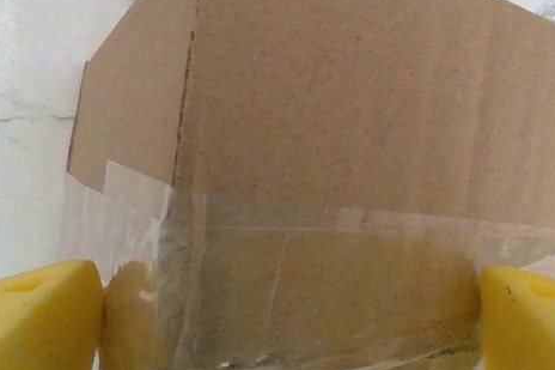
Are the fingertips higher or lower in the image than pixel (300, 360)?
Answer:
higher
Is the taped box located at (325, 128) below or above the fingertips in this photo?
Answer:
above
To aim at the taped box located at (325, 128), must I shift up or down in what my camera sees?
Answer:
up
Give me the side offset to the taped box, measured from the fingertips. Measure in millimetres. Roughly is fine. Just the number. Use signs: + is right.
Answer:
+6
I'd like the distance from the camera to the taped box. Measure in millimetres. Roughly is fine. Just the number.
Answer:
69
